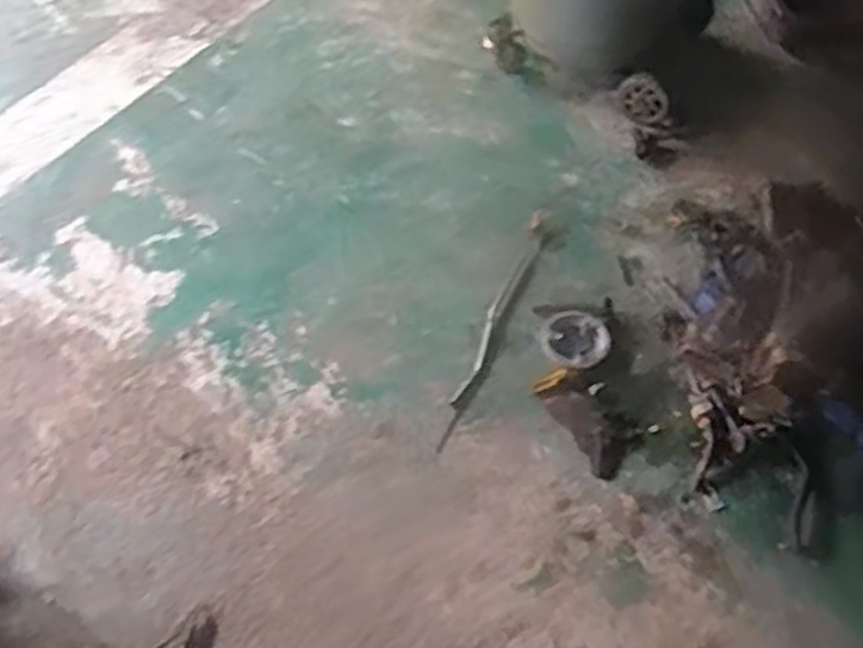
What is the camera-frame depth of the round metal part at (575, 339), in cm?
163.1
